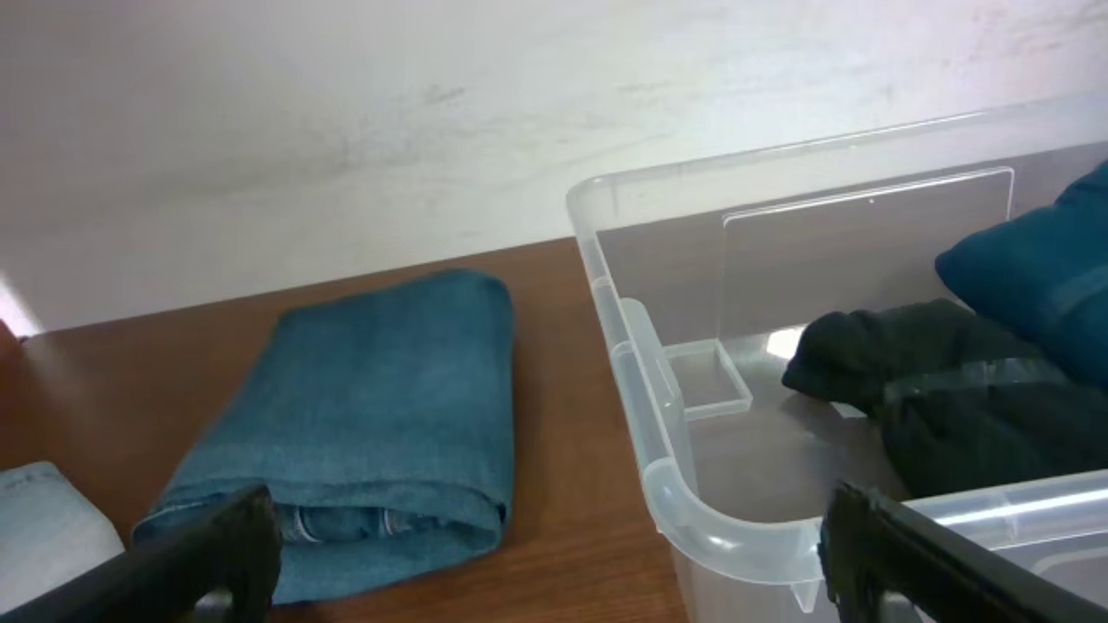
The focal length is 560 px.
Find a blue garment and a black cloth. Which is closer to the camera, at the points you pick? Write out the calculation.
Blue garment: pixel (364, 424), depth ~ 31.7 cm
Black cloth: pixel (991, 423), depth ~ 25.6 cm
Depths: 25.6 < 31.7
Closer: black cloth
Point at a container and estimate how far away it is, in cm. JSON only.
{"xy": [740, 243], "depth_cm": 37.3}
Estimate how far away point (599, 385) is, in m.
0.397
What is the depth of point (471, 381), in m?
0.350
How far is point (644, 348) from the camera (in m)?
0.202
